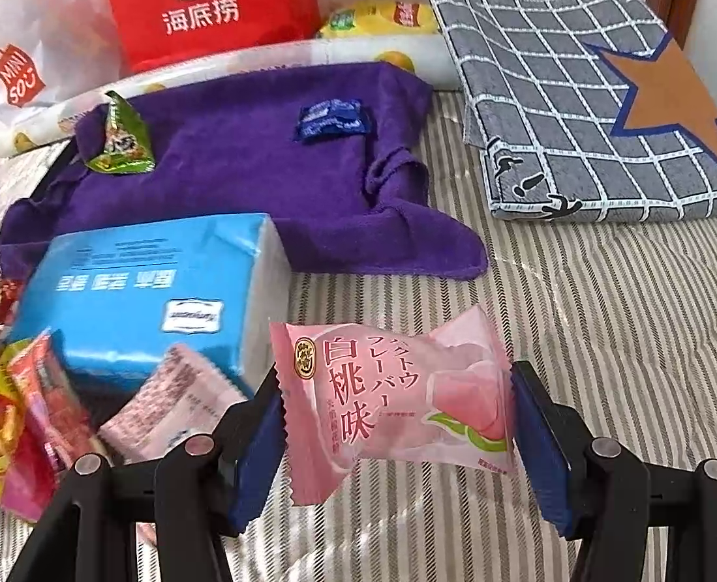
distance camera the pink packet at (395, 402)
8.9 centimetres.
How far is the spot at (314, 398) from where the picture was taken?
9.6 centimetres.
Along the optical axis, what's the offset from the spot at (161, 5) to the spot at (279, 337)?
-21.1 centimetres.
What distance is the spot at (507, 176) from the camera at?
21.8 centimetres.
